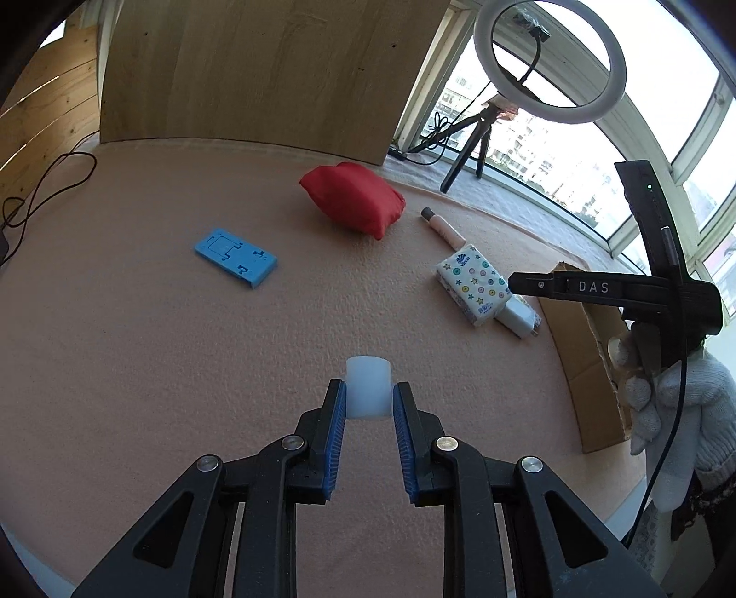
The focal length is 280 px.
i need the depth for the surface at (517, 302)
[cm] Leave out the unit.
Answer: 29.7
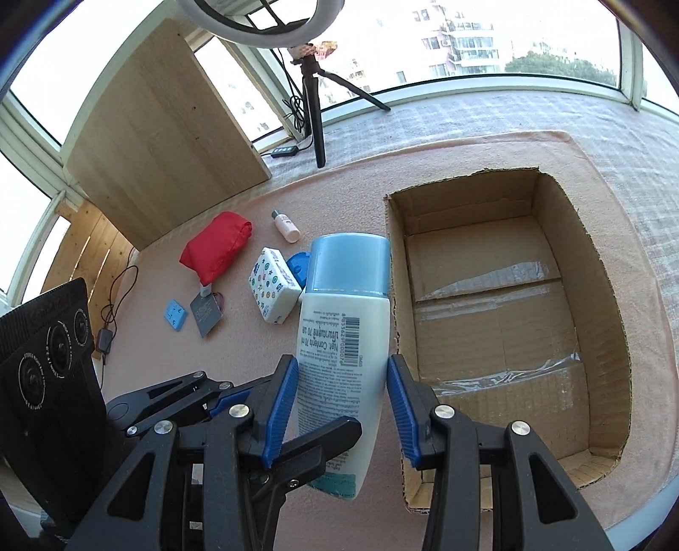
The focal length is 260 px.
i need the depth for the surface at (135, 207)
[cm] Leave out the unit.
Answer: 49.9
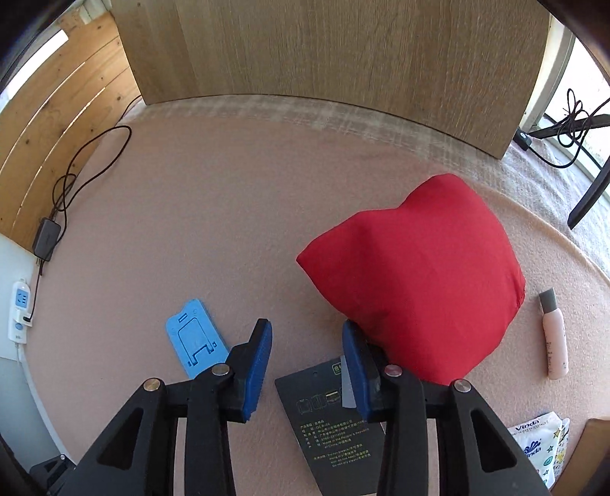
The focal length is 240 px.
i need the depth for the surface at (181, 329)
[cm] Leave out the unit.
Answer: 14.0
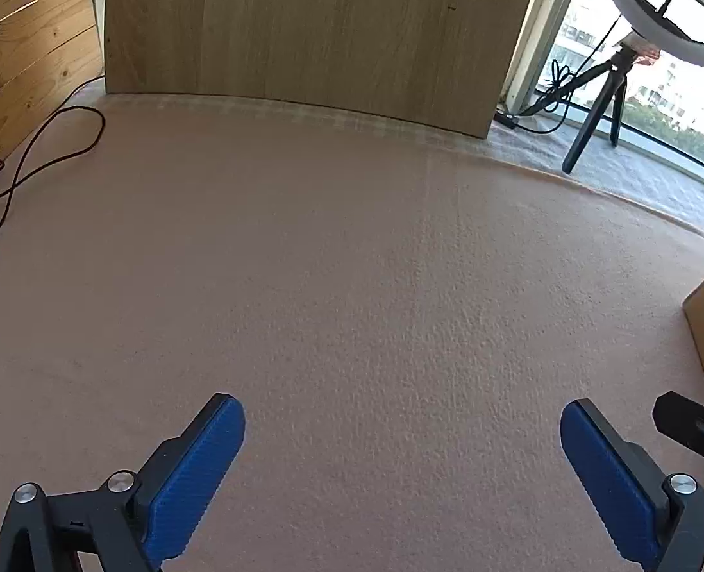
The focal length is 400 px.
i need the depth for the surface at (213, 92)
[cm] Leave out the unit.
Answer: 45.1
